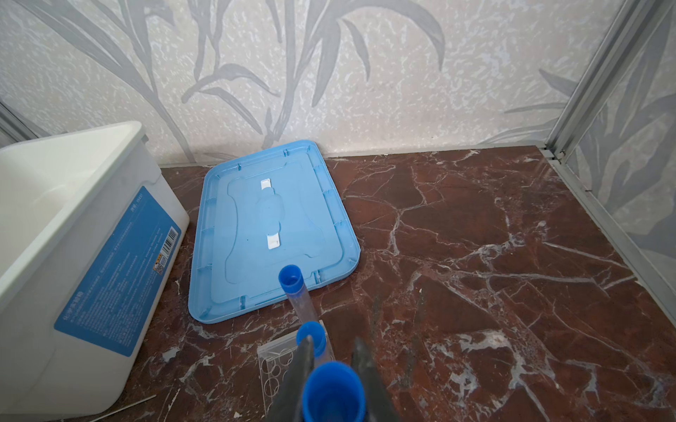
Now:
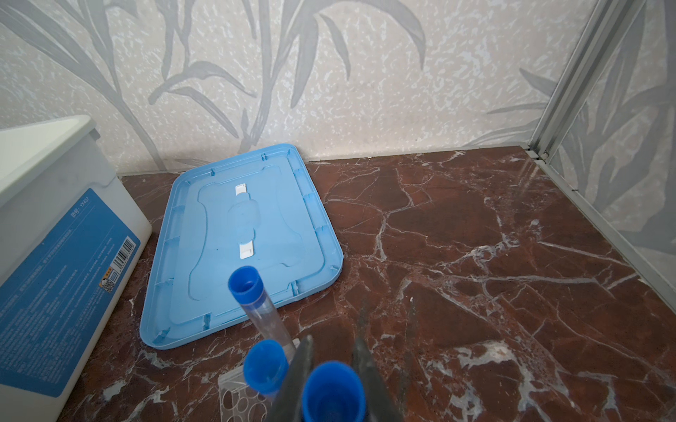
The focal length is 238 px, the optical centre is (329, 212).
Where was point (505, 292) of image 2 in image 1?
[506, 288]
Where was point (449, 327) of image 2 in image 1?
[453, 316]
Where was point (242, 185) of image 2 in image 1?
[267, 180]
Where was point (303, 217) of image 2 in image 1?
[323, 212]
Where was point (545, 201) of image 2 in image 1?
[554, 203]
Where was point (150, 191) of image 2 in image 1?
[184, 183]
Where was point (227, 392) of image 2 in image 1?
[264, 360]
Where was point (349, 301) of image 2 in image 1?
[365, 290]
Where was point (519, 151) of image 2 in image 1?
[534, 151]
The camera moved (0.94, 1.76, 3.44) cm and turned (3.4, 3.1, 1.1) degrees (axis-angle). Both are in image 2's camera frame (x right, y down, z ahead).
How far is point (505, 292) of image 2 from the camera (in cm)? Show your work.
In image 1: (506, 288)
Lens distortion: small
Without the rotation = (506, 288) rotated by (-3.4, -3.1, -1.1) degrees = (492, 297)
Disparity in x = 492 − 505 = -13 px
Pixels from centre = 492 − 329 = 163 px
Depth = (focal length × move right − pixels from centre × move ahead) ÷ disparity = (238 × 0.94 − 163 × 3.44) ÷ (-13) = (223.72 − 560.72) ÷ (-13) = -337 ÷ (-13) = 25.9 cm
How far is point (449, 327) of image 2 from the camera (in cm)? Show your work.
In image 1: (453, 316)
Lens distortion: small
Without the rotation = (453, 316) rotated by (-3.4, -3.1, -1.1) degrees = (442, 328)
Disparity in x = 442 − 449 = -7 px, too small to triangulate
Depth by eye ≈ 24.7 cm
